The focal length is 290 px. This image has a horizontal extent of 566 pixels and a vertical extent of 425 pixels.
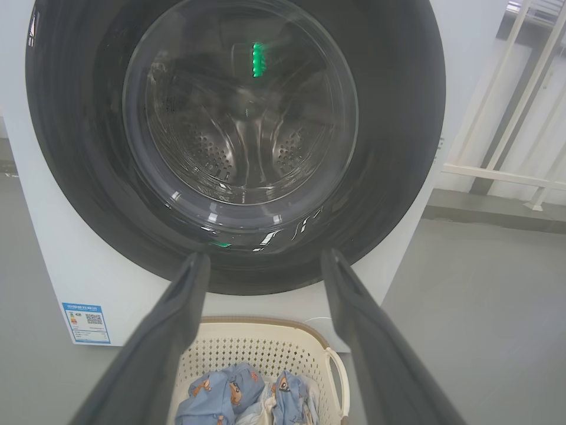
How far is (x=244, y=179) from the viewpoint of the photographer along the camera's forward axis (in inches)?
18.03

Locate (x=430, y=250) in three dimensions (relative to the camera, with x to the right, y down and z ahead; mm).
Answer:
(584, 154, 1147)

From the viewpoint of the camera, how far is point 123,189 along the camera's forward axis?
384mm

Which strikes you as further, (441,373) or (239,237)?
(441,373)

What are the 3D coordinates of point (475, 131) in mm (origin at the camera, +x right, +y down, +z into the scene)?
(915, -383, 1393)

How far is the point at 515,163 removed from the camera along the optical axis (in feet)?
4.856

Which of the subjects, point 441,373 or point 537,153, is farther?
point 537,153

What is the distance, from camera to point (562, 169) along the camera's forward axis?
1.462 metres

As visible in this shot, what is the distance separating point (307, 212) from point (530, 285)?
3.509ft

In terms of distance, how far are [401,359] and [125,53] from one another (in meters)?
0.395

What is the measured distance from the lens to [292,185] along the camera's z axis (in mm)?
458

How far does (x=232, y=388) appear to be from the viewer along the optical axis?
458mm

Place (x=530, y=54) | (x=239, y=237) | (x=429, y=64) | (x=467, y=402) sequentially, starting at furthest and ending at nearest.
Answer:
(x=530, y=54), (x=467, y=402), (x=239, y=237), (x=429, y=64)

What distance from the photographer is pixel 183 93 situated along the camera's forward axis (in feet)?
1.263

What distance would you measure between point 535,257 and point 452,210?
37.9 centimetres

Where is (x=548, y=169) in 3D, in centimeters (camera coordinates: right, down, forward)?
(136.4, -22.0, 148.0)

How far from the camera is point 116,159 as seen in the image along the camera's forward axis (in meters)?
0.374

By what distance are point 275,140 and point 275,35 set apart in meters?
0.133

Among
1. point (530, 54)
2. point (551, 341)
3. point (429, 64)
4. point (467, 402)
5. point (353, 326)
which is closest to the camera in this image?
point (353, 326)

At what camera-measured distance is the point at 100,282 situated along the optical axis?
0.468 m

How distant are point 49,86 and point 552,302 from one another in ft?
4.631

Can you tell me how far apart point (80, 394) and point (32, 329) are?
0.210m

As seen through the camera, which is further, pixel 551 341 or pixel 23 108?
pixel 551 341
